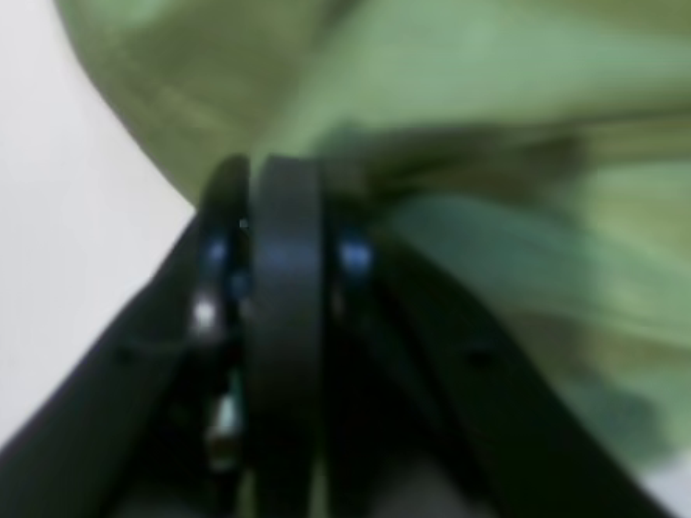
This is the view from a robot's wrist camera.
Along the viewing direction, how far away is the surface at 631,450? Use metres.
0.15 metres.
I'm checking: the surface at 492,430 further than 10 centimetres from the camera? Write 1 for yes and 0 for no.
0
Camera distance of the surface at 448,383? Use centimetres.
8 centimetres.
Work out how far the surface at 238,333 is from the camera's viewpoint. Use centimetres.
9 centimetres.
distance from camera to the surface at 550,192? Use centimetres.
14 centimetres.
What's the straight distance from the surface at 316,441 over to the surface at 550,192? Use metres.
0.07 metres.
